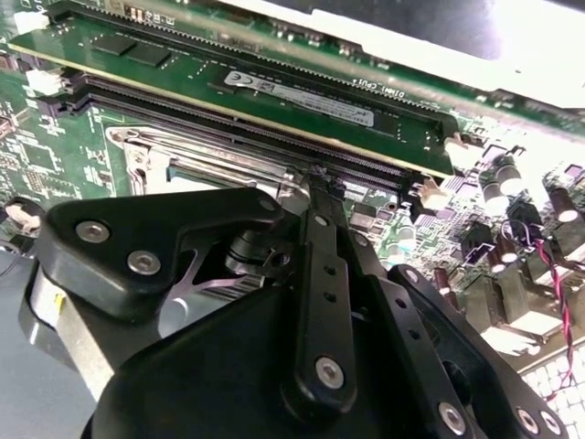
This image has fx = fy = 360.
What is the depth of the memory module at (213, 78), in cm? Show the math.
Physical span ≈ 12.9 cm
Opposite edges: (46, 29), (443, 147)
Apparent span = sqrt((443 - 46)^2 + (147 - 29)^2) = 414 px
Depth = focal length * physical span / apparent span = 360 * 12.9 / 414 = 11.2 cm
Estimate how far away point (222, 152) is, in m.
0.153
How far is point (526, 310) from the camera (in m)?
0.151
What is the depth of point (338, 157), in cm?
14.6
